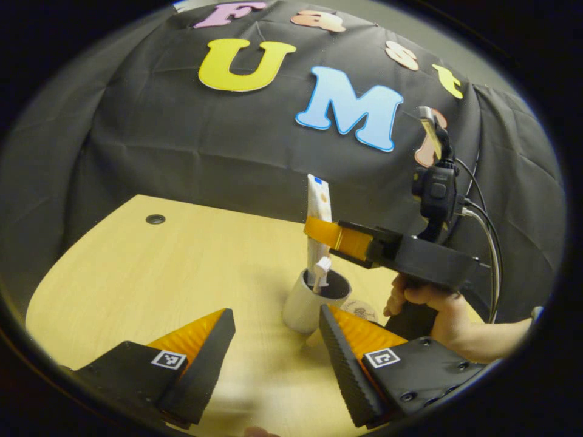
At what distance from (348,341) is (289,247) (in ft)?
1.472

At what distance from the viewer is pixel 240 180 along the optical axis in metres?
0.624

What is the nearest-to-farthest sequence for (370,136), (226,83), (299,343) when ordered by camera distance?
(299,343)
(226,83)
(370,136)

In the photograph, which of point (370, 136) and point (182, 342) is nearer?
point (182, 342)

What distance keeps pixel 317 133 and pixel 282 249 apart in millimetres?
445

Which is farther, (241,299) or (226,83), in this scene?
(226,83)

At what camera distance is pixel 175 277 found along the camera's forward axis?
0.302 m

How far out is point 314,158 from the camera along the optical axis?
24.82 inches

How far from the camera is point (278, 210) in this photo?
67.2cm

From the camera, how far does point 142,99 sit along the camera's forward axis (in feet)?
1.398

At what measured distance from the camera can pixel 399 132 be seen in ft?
2.006

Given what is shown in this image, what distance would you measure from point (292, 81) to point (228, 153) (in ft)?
1.211

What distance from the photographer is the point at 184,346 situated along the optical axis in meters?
0.069

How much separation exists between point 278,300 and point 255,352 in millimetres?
130

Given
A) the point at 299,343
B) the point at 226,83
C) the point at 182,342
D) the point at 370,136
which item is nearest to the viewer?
the point at 182,342

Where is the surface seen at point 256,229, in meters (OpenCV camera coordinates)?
(-0.104, 0.038, 0.570)

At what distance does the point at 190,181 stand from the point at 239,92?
0.390 meters

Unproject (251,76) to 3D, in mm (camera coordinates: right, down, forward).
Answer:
(-117, -534, 467)

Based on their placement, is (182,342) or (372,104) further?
(372,104)

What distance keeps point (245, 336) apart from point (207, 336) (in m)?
0.206

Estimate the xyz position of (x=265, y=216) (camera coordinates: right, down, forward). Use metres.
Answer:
(-0.089, -0.008, 0.670)

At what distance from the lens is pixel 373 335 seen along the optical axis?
0.085 metres

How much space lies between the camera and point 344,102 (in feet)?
1.795
